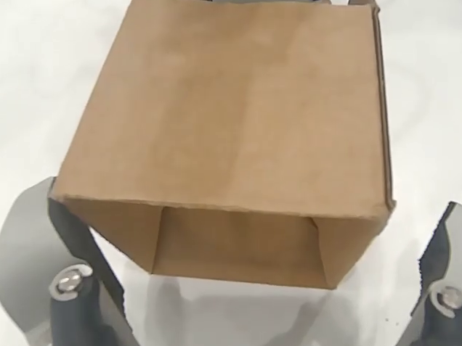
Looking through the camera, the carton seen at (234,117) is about 9.7cm away.
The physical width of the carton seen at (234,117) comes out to 8.5cm.
